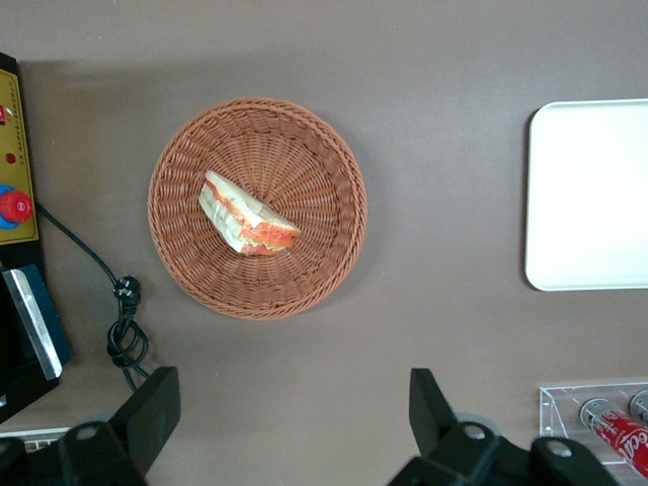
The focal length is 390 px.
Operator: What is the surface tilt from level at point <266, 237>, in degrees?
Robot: approx. 66°
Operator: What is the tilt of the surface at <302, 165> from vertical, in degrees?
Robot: approx. 88°
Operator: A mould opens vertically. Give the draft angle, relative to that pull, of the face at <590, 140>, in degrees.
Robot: approx. 90°
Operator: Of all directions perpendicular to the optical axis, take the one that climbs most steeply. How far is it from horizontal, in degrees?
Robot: approx. 7°
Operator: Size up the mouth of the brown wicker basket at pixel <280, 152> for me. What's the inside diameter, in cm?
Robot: approx. 27.2 cm
